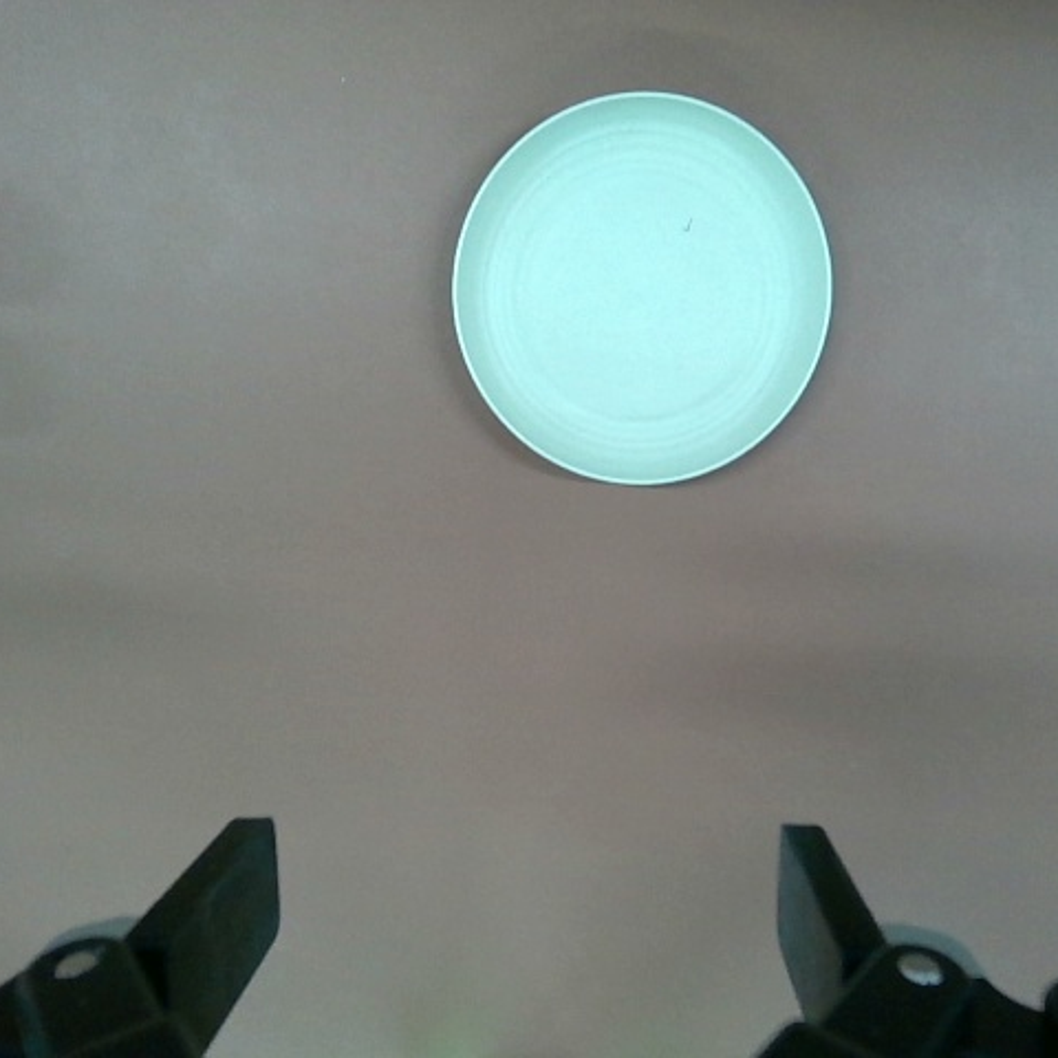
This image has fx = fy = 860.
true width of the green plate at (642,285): 22.8 centimetres
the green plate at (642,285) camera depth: 52.3 centimetres
